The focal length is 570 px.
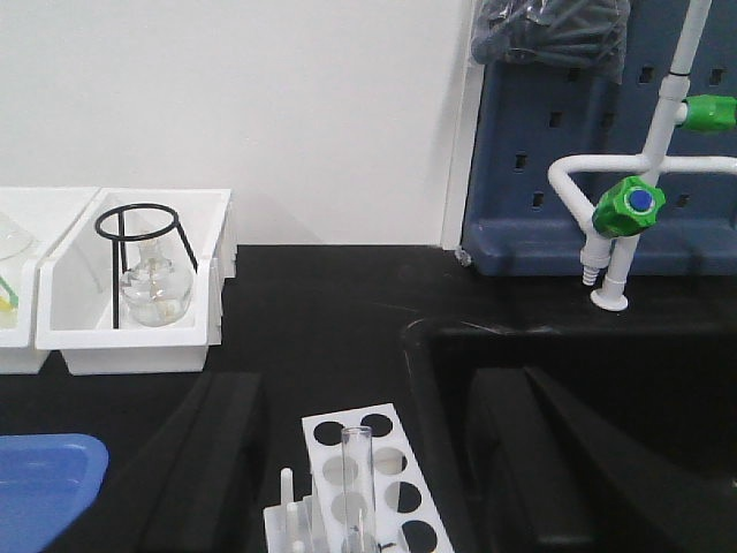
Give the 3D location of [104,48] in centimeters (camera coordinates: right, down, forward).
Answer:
(-31.0, -25.0, 67.2)

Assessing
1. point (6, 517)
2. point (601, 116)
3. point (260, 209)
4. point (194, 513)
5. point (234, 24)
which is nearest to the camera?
point (194, 513)

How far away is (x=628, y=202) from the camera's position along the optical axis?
1.430ft

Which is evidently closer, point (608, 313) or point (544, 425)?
point (544, 425)

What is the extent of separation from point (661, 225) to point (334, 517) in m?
0.658

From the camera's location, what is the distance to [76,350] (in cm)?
54.9

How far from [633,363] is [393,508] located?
45.4 centimetres

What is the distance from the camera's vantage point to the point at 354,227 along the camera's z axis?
0.816 metres

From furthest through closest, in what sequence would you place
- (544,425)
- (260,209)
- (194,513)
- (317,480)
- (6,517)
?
(260,209) → (6,517) → (317,480) → (544,425) → (194,513)

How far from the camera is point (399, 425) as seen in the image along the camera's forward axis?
40.9cm

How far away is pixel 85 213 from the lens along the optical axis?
2.088ft

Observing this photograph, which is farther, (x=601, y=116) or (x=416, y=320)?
(x=601, y=116)

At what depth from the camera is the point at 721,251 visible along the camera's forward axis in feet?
2.459

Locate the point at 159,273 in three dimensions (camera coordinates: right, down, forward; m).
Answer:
(-0.227, 0.013, 0.621)

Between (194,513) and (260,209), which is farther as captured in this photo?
(260,209)

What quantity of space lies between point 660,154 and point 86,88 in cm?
66.3

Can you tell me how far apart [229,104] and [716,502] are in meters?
0.717

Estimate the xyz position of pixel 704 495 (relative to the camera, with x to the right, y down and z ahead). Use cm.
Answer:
(4.2, 3.0, 7.3)

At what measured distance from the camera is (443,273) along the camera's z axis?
768 mm

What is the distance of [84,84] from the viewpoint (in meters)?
0.691

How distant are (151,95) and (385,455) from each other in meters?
0.539

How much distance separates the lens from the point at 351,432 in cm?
33.8

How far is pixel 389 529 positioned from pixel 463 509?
14.0 centimetres
